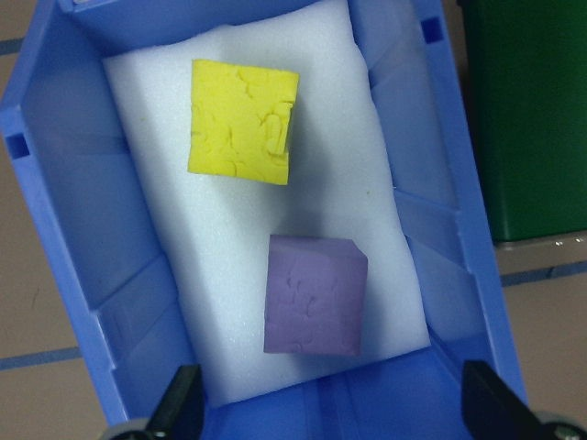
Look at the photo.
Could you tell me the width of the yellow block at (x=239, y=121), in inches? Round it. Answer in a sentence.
The yellow block at (x=239, y=121) measures 2 in across.
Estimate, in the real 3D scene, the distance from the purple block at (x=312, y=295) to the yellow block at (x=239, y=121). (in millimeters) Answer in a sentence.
The actual distance between the purple block at (x=312, y=295) and the yellow block at (x=239, y=121) is close to 104 mm.
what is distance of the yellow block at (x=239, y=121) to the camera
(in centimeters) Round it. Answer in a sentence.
The yellow block at (x=239, y=121) appears at a camera distance of 23 cm.
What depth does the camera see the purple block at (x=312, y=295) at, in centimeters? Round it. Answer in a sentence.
The depth of the purple block at (x=312, y=295) is 24 cm.
